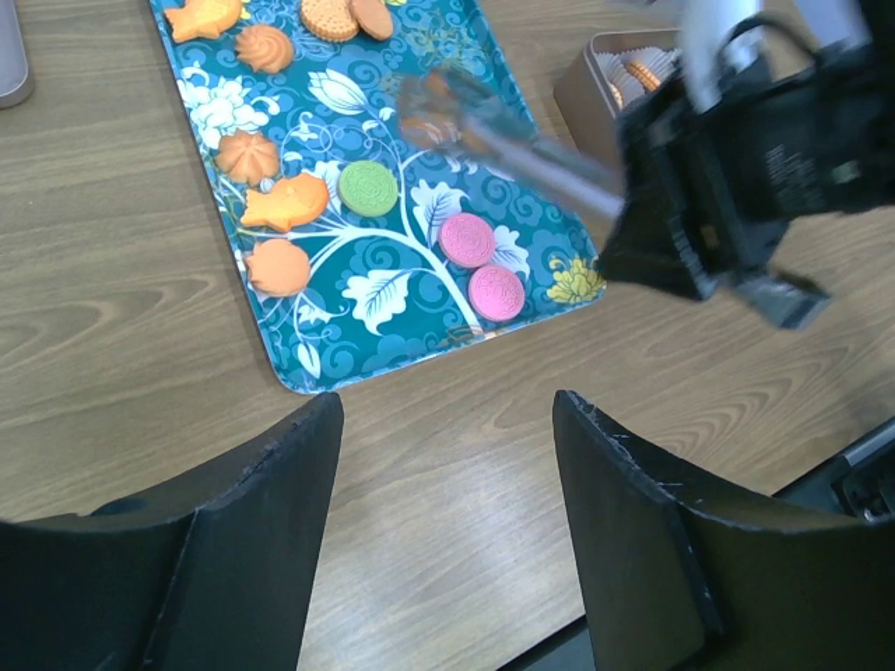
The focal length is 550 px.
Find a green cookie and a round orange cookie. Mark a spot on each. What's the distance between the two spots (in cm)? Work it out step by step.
Green cookie: pixel (368, 185), depth ≈ 40.0 cm
Round orange cookie: pixel (277, 264), depth ≈ 34.9 cm
Offset across the image ≈ 8.2 cm
Depth offset = 40.0 - 34.9 = 5.1 cm
Total distance = √(offset across the image² + depth offset²) = √(8.2² + 5.1²) = 9.7 cm
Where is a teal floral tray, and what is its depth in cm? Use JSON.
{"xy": [383, 306], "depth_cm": 38.0}
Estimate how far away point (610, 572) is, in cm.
10.1
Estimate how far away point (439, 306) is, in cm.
39.3
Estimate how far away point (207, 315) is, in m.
0.344
